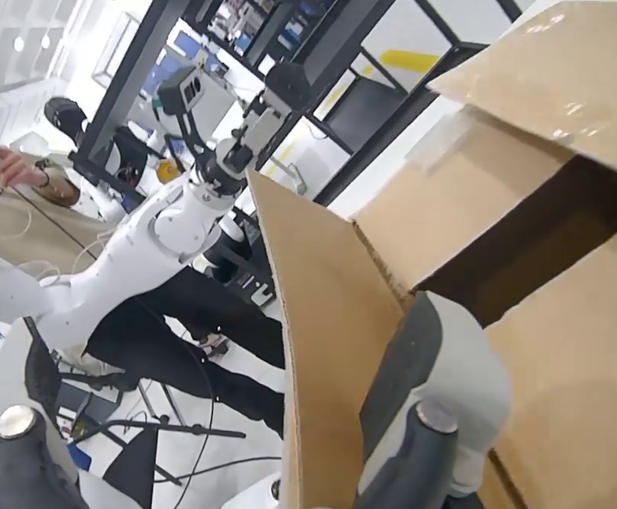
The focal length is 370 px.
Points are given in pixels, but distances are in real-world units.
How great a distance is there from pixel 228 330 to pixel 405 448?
107.6 centimetres

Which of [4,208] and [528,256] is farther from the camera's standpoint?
[4,208]

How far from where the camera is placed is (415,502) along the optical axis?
0.063 meters

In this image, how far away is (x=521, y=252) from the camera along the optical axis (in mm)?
294

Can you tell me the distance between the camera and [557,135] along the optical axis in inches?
8.97

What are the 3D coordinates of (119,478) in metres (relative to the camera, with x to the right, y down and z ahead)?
(-0.590, 0.717, 1.016)

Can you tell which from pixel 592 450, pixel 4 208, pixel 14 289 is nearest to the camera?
pixel 592 450

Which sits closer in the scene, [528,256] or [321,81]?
[528,256]

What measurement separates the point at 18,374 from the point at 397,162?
0.673 meters

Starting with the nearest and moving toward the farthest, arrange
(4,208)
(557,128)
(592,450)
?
(592,450) → (557,128) → (4,208)

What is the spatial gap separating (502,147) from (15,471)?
326 mm

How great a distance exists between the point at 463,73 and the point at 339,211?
41.9 centimetres

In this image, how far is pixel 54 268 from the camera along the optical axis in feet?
2.379

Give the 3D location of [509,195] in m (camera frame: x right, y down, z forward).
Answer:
(0.131, -0.036, 0.272)

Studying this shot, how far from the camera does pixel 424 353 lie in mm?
87

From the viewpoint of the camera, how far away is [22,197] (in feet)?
2.502

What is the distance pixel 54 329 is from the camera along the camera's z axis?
1.853 ft

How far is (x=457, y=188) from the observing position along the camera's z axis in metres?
0.305

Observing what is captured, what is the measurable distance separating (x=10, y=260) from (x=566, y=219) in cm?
91.9

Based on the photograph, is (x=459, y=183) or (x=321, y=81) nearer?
(x=459, y=183)

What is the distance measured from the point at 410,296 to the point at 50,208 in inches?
34.38

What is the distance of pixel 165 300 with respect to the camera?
3.184 feet

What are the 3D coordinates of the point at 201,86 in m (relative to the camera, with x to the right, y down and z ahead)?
(-0.136, -0.210, 0.463)
